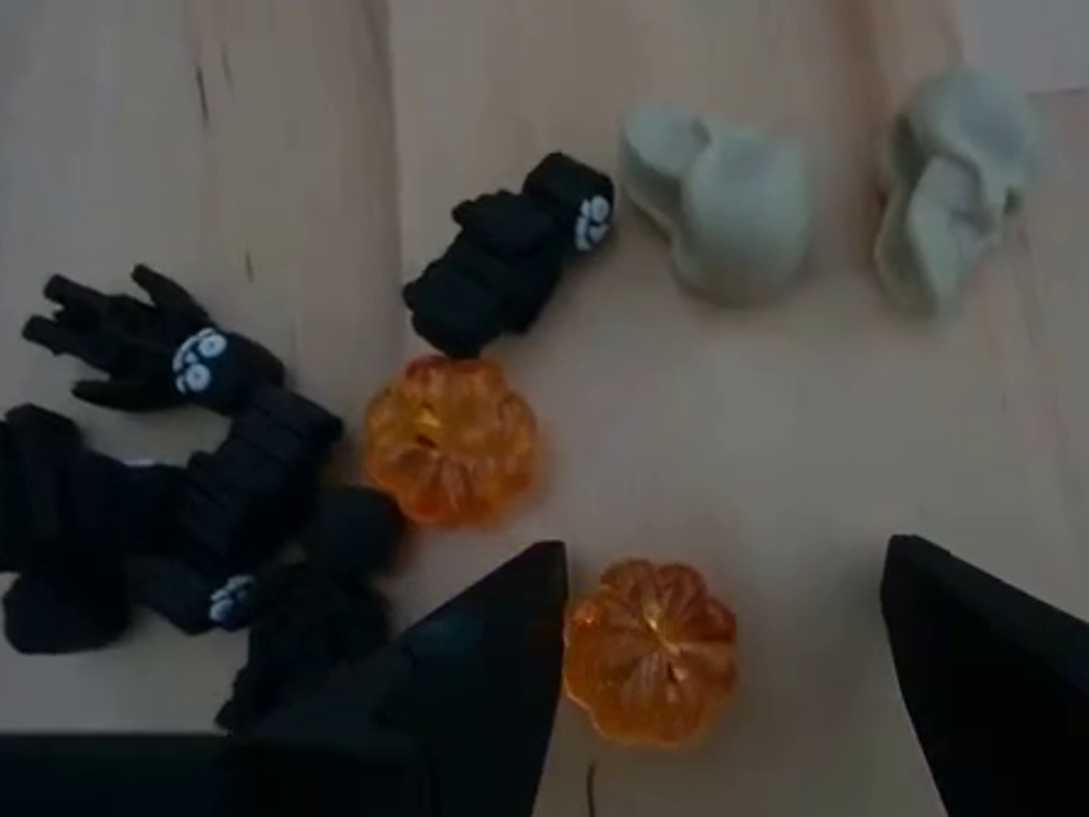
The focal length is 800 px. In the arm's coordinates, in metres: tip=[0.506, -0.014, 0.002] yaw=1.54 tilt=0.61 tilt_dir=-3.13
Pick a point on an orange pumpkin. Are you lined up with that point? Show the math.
Orange pumpkin: pixel (589, 652)
Where the gripper would land, going straight down: (714, 576)
Offset right in the image ≈ -0.017 m
Offset up in the image ≈ -0.010 m
Image right, in the arm's axes = (cos(yaw), sin(yaw)) = (cos(1.54), sin(1.54)) = (0.031, 1.000)
Image up, in the arm's axes = (-sin(yaw), cos(yaw)) = (-1.000, 0.031)
Move = offset right × image right + offset up × image up = -0.017 × (0.031, 1.000) + (-0.010) × (-1.000, 0.031) = (0.009, -0.017) m
Target = tip + move = (0.506, -0.014) + (0.009, -0.017) = (0.515, -0.031) m
Distance to move = √(0.009² + (-0.017)²) = 0.019 m
Lined up (within 0.02 m)? 0.019 < 0.02, so yes
